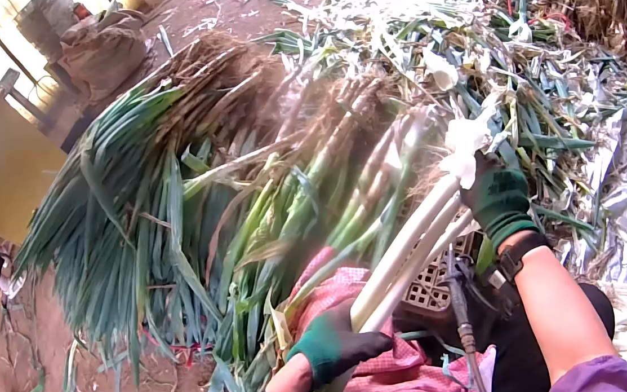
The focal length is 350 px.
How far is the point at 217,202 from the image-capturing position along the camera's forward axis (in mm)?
861

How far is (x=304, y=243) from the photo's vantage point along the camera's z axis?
0.712 metres

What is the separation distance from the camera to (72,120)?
1487 mm

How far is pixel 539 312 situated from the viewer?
31.7cm

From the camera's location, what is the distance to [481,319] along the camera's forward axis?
734mm

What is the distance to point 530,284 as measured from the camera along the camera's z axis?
34.2cm

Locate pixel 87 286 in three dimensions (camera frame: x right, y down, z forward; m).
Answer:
(-0.606, 0.210, 0.753)

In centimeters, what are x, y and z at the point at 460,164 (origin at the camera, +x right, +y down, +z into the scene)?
(19.8, -4.7, 44.4)

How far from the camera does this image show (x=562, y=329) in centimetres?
28.1

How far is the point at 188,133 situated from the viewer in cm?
93.0

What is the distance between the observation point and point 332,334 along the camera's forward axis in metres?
0.384

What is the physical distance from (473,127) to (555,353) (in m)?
0.315

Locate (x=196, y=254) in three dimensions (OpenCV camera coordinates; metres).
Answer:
(-0.301, 0.141, 0.841)
